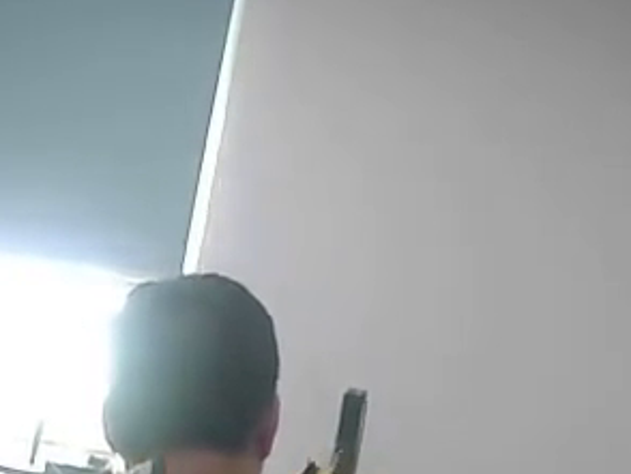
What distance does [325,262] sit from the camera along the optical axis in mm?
1916

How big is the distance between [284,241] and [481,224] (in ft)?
1.262

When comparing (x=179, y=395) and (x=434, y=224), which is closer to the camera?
(x=179, y=395)

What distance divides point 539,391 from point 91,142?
1.067m

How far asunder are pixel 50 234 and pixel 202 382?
52.59 inches

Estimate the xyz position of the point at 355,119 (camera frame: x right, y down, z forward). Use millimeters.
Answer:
(79, -238, 1997)

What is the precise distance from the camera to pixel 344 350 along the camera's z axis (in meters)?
1.857

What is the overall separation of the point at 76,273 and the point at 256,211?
419mm

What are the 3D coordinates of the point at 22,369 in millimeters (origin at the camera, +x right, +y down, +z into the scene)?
(-643, 291, 2094)

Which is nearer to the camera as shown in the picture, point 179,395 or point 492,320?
point 179,395

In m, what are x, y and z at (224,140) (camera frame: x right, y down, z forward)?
(-0.190, -0.200, 2.031)

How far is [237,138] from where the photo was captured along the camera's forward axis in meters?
2.028

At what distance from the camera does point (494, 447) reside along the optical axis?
5.781ft

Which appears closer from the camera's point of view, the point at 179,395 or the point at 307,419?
the point at 179,395

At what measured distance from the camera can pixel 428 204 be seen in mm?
1919

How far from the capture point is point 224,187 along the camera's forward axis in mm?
1999

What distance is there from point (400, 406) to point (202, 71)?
83.7 centimetres

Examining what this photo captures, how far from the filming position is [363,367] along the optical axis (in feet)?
6.044

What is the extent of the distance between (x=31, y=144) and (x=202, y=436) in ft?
4.807

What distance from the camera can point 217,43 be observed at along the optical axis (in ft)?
6.967

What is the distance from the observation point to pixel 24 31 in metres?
2.213
